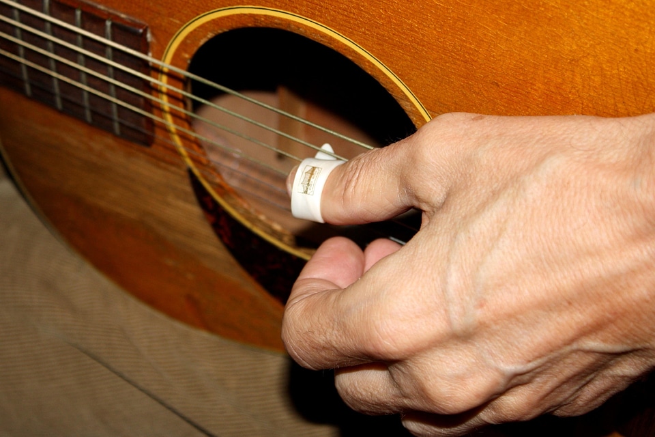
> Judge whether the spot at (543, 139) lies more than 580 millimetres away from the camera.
no
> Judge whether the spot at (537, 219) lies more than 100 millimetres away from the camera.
yes
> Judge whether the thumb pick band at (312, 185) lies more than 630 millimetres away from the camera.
no
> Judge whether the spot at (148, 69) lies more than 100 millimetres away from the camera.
yes
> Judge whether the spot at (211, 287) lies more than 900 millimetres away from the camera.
no
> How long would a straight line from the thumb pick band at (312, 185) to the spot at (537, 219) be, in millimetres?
73 millimetres
